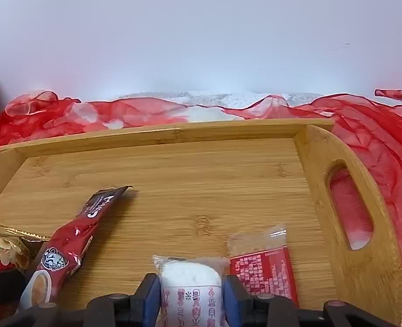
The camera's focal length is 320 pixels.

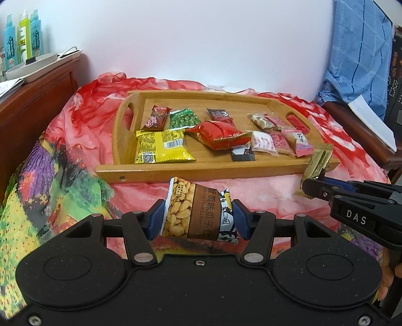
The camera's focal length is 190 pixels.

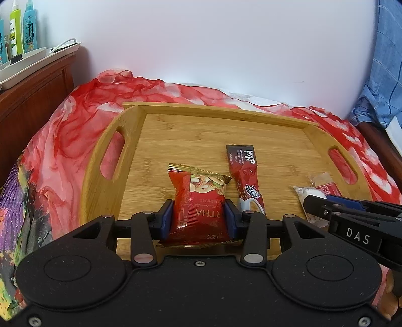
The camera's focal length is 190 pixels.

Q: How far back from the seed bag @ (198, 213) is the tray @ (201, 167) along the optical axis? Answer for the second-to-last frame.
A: Estimated 80 millimeters.
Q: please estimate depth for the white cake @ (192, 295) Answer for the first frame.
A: The white cake @ (192, 295) sits about 131 millimeters away.
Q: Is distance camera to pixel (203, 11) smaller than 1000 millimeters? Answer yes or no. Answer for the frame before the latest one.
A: yes
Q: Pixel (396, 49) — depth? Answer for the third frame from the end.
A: Approximately 467 millimeters.
